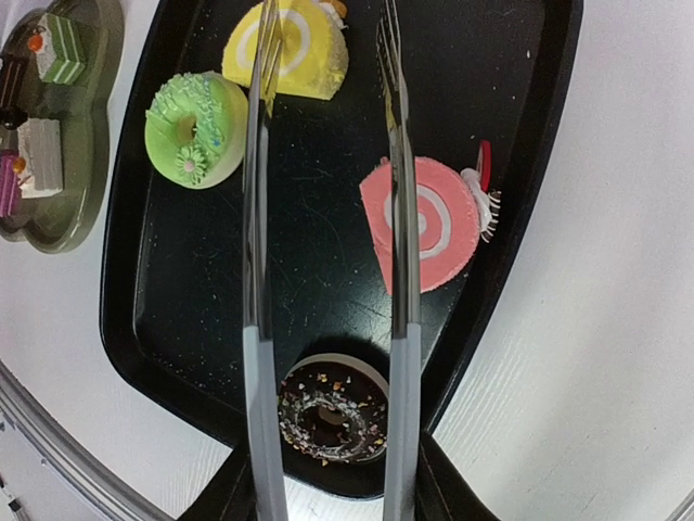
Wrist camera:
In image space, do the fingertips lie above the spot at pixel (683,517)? yes
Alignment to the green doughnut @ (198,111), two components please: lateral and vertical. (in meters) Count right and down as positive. [-0.072, -0.080]
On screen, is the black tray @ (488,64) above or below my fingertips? above
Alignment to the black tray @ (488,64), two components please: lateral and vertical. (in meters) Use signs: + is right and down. [0.079, -0.106]
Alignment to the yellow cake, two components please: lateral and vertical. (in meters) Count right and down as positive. [-0.009, -0.101]
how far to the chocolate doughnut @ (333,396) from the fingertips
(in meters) 0.093
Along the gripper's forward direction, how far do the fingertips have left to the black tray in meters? 0.129
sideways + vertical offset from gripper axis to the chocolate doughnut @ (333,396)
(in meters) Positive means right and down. [-0.001, 0.056]
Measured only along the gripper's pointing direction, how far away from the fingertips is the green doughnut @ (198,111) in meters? 0.136
